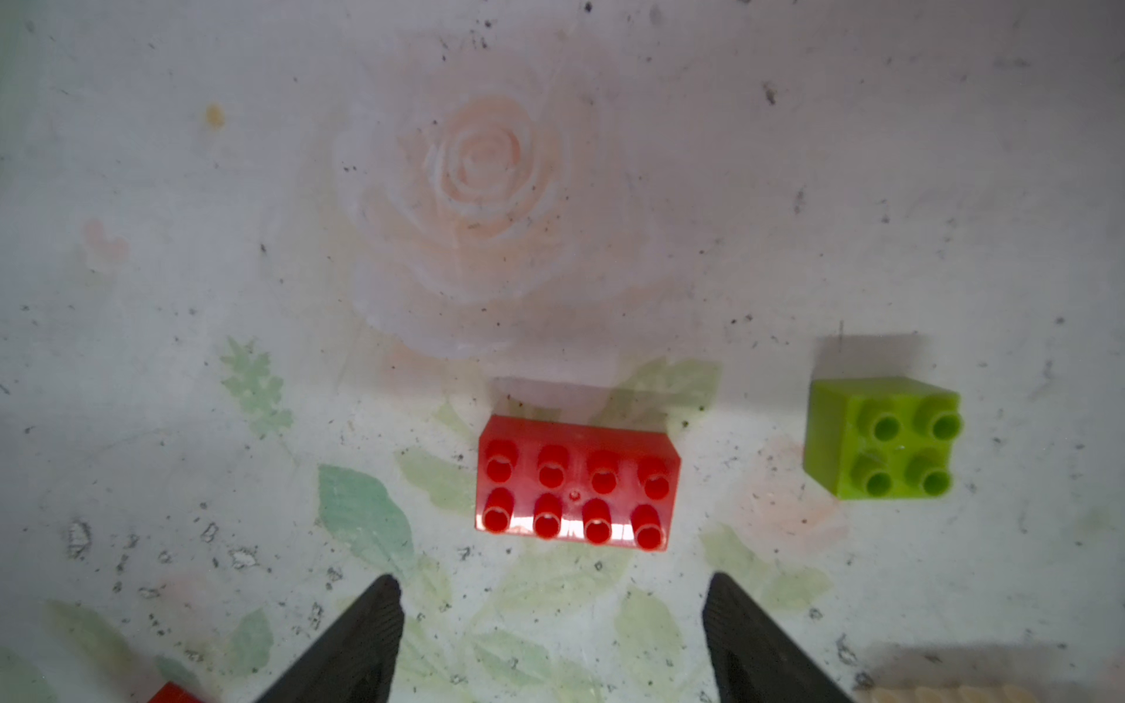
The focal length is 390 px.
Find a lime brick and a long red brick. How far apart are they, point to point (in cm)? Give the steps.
Lime brick: pixel (882, 438), depth ≈ 11.6 cm
Long red brick: pixel (575, 484), depth ≈ 12.7 cm
Difference across the image ≈ 9.2 cm
Depth difference = 12.7 - 11.6 = 1.1 cm
Distance = √(difference across the image² + depth difference²) = √(9.2² + 1.1²) = 9.3 cm
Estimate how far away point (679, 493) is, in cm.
14.6
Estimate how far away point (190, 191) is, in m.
0.132
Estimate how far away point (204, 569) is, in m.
0.163
